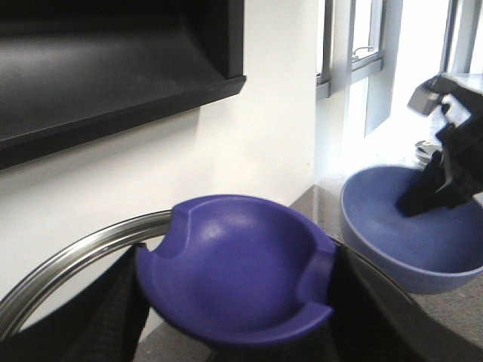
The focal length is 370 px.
- Does the light-blue bowl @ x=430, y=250 appear on the right-hand side relative to the gripper? Format: JSON
- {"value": true}
- How far forward must the end effector still travel before its fingertips come level with the light-blue bowl? (Unit: centimeters) Format: JSON
- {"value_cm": 25.1}
